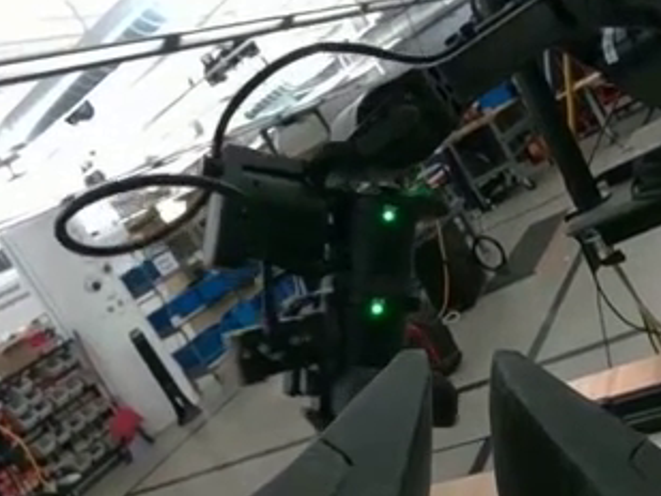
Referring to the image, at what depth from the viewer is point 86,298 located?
5.546 m

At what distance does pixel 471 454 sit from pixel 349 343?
2.655 metres

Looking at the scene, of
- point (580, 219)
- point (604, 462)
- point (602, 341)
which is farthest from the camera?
point (602, 341)

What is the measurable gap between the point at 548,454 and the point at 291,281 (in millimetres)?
364

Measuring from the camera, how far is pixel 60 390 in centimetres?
532.4

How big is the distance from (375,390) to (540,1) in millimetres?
448

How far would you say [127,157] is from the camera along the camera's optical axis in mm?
5720

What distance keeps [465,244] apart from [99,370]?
116.92 inches

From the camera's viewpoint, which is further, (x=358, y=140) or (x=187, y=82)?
(x=187, y=82)

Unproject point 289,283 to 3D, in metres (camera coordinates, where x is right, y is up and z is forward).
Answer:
(-0.024, -0.022, 0.435)

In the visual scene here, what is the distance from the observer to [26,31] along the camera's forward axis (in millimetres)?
4512

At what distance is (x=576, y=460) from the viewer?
0.067m

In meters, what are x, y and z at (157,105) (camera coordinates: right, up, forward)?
(-1.353, 1.123, 5.651)

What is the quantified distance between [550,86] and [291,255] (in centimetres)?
81.2

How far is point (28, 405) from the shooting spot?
5135 millimetres

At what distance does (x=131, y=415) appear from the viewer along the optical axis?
18.175 feet

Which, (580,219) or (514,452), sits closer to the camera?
(514,452)

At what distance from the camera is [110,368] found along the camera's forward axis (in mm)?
5551

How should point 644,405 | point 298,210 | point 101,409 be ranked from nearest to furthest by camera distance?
1. point 298,210
2. point 644,405
3. point 101,409

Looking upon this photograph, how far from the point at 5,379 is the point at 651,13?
211.35 inches

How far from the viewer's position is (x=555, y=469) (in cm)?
7.2

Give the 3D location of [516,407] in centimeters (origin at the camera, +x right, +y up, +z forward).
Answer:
(2.4, -2.0, 8.5)

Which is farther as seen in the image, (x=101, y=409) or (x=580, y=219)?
(x=101, y=409)
